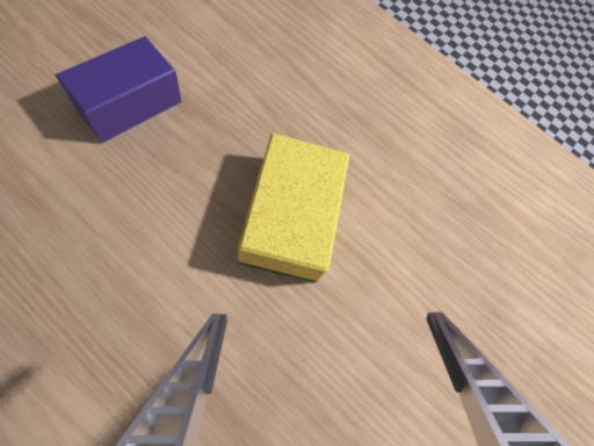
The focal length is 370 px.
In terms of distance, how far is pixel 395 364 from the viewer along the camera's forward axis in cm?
25.2

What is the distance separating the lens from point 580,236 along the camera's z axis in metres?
0.315

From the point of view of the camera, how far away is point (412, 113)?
0.336m

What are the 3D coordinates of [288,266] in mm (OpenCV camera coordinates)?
(-6, 28, 239)

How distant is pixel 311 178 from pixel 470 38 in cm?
143.3

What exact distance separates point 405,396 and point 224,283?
141 mm

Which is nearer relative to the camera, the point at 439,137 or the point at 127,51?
the point at 127,51

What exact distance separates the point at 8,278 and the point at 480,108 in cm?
40.0

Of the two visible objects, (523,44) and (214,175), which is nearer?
(214,175)

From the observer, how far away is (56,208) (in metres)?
0.254

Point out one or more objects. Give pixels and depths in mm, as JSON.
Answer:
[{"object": "block", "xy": [121, 87], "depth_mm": 254}, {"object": "sponge", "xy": [294, 209], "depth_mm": 242}]

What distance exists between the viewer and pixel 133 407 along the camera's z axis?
21.9 cm

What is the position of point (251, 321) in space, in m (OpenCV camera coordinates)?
(-0.030, 0.065, 0.247)

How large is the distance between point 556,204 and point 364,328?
0.210 metres

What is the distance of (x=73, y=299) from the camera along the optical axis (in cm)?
23.5

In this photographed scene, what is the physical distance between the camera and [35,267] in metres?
0.238

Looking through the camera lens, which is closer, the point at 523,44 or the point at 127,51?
the point at 127,51

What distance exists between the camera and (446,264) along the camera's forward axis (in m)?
0.285
